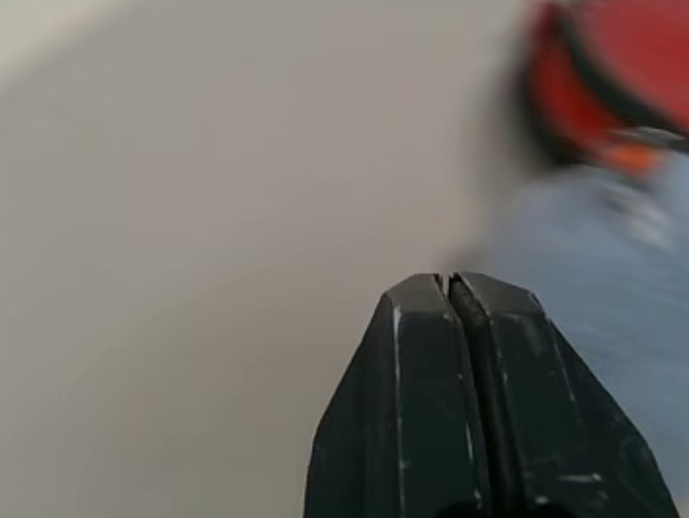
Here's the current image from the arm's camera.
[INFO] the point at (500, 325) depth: 3 in.
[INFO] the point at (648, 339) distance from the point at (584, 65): 5 in.
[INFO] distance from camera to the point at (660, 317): 5 in.
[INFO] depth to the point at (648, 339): 5 in.
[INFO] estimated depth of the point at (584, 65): 9 in.
